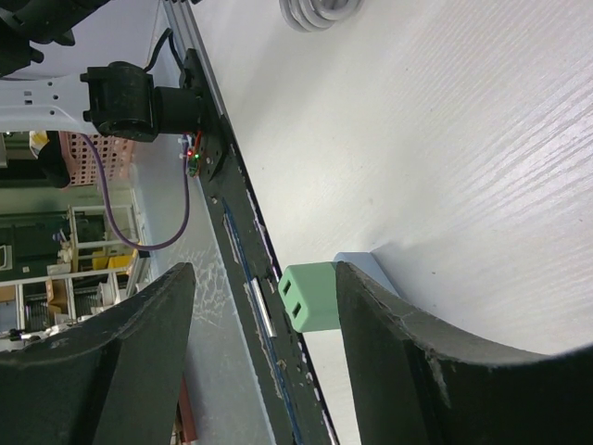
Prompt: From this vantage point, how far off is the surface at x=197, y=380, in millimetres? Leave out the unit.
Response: 666

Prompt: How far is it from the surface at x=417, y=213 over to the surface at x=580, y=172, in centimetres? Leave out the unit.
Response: 9.2

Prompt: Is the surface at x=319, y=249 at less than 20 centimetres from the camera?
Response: no

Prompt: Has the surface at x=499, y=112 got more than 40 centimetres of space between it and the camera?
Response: no

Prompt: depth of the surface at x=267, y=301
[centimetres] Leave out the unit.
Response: 44.1

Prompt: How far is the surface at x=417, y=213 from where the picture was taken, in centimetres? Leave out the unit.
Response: 26.3

